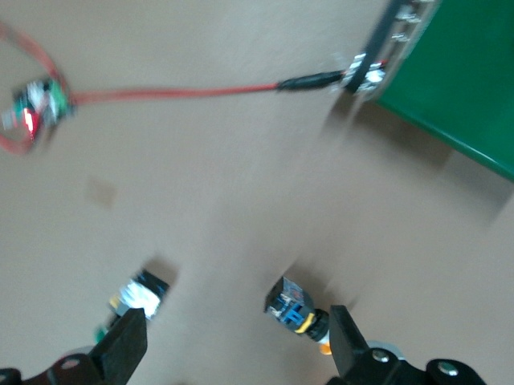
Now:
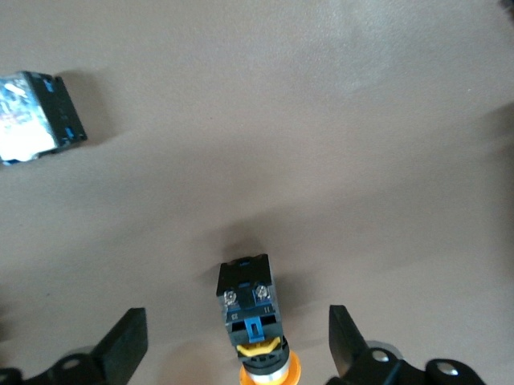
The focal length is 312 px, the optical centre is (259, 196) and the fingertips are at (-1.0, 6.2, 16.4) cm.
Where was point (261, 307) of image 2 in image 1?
[289, 304]
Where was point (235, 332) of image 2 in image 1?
[289, 324]
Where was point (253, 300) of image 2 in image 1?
[283, 303]
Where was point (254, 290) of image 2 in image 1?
[280, 298]
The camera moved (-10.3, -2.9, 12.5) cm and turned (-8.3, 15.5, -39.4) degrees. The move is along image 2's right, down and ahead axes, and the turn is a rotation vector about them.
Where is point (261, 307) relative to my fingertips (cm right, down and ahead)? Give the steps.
Match in image 1: (289, 304)
Lens distortion: small
With the camera's turn undone = (289, 304) rotated by (8.3, -15.5, 39.4) degrees = (150, 228)
Parallax in x = 150 − 261 = -111 px
Pixels from centre = 150 − 259 = -109 px
Depth = (focal length × move right − pixels from centre × move ahead) ÷ parallax = (312 × (-10.3) − (-109) × 12.5) ÷ (-111) = (-3213.6 − (-1362.5)) ÷ (-111) = -1851.1 ÷ (-111) = 16.7 cm
Right of the camera = (x − centre x) × depth ÷ focal length = (261 − 259) × 16.7 ÷ 312 = 0.1 cm
Down from the camera = (y − centre y) × depth ÷ focal length = (307 − 196) × 16.7 ÷ 312 = 5.9 cm
Offset = (right, down, depth) − fingertips = (0.1, 5.9, 16.7) − (-1.0, 6.2, 16.4) = (1.1, -0.3, 0.3) cm
If I closed now, would that point be between the fingertips? yes
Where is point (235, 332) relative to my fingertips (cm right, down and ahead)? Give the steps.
Match in image 1: (289, 324)
Lens distortion: small
With the camera's turn undone = (289, 324) rotated by (8.3, -15.5, 39.4) degrees = (137, 243)
Parallax in x = 137 − 235 = -98 px
Pixels from centre = 137 − 259 = -122 px
Depth = (focal length × move right − pixels from centre × move ahead) ÷ parallax = (312 × (-10.3) − (-122) × 12.5) ÷ (-98) = (-3213.6 − (-1525)) ÷ (-98) = -1688.6 ÷ (-98) = 17.2 cm
Right of the camera = (x − centre x) × depth ÷ focal length = (235 − 259) × 17.2 ÷ 312 = -1.3 cm
Down from the camera = (y − centre y) × depth ÷ focal length = (332 − 196) × 17.2 ÷ 312 = 7.5 cm
Offset = (right, down, depth) − fingertips = (-1.3, 7.5, 17.2) − (-1.0, 6.2, 16.4) = (-0.3, 1.3, 0.8) cm
If I closed now, would that point be between the fingertips? maybe
